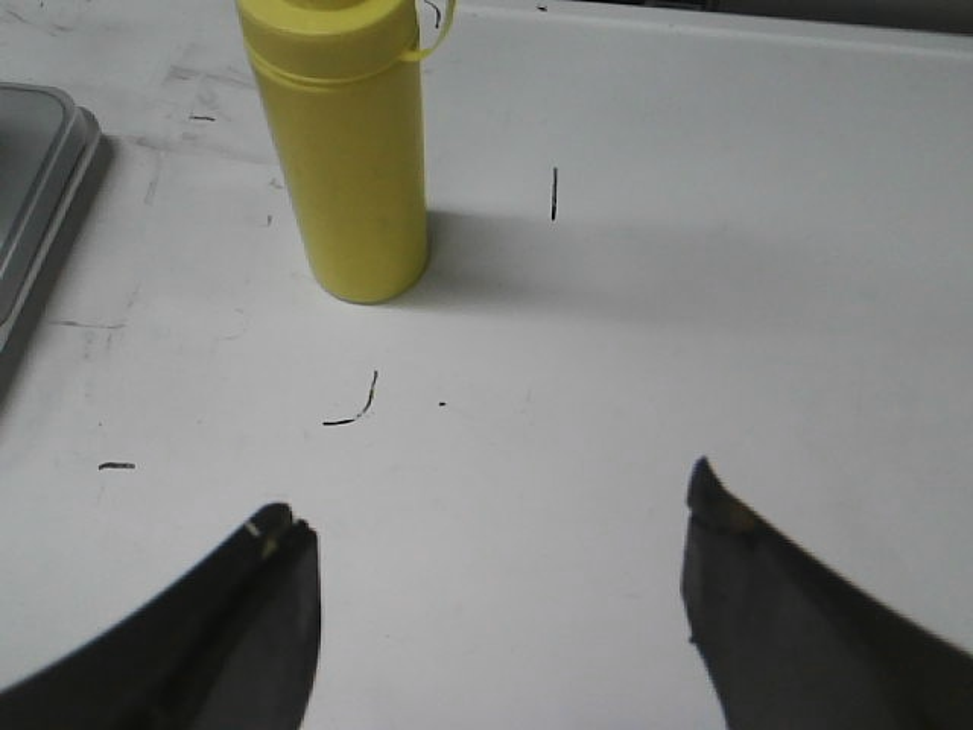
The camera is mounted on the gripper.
Prompt: how far do the fingers have to go forward to get to the bottle located at [336, 61]
Use a full sentence.
Response: The approach-axis offset between the TCP and the bottle located at [336, 61] is 169mm.

Prompt: How far above or below the gripper's pointing line does the bottle located at [336, 61] sit in the in-hand camera? Use a full sentence.
Response: The up/down offset of the bottle located at [336, 61] from the tool axis, in the gripper's frame, is 72mm up.

Prompt: The gripper must shift which way to line up with the bottle located at [336, 61], left or right? Use a full sentence.
Response: Relative to my fingers, the bottle located at [336, 61] is on my left.

